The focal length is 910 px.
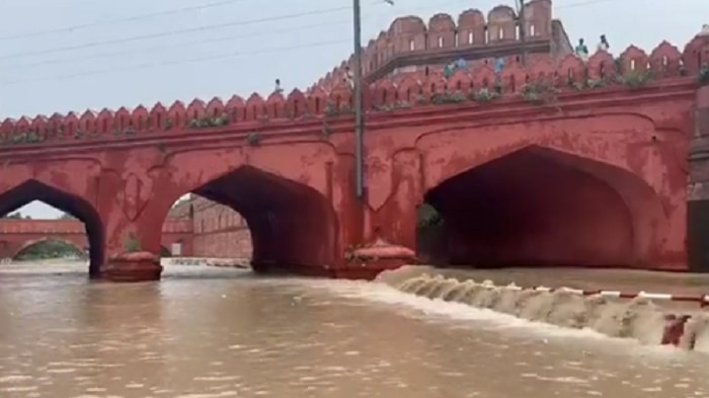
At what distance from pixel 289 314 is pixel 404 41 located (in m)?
16.8

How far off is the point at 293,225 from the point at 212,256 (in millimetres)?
19654

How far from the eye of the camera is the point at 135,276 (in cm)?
1702

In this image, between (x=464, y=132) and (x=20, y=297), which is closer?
(x=20, y=297)

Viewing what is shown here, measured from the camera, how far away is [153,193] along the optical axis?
1773cm

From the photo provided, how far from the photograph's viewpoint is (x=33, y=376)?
576 centimetres

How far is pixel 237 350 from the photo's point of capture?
22.5 feet

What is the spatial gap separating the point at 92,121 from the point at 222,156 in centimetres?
296

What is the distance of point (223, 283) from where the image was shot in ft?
57.4

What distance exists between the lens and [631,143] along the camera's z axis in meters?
15.6

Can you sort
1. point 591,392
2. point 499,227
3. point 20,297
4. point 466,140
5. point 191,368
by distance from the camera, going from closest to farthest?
point 591,392 → point 191,368 → point 20,297 → point 466,140 → point 499,227

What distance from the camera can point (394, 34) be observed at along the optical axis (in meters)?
25.8

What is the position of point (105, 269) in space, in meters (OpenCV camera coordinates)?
(-4.68, 1.33, 17.17)

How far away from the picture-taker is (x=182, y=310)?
34.8 ft

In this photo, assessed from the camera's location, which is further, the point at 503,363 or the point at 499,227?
the point at 499,227

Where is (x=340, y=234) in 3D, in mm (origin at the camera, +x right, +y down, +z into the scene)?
(-251, 651, 16766)

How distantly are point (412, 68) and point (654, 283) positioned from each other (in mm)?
13814

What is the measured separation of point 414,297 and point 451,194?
9196 mm

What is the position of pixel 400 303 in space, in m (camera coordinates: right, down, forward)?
(0.56, 1.28, 11.17)

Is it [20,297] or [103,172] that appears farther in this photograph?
[103,172]

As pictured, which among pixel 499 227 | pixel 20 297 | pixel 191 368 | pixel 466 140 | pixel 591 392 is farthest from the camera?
pixel 499 227

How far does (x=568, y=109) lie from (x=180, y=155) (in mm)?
7370

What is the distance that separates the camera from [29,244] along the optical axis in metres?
41.3
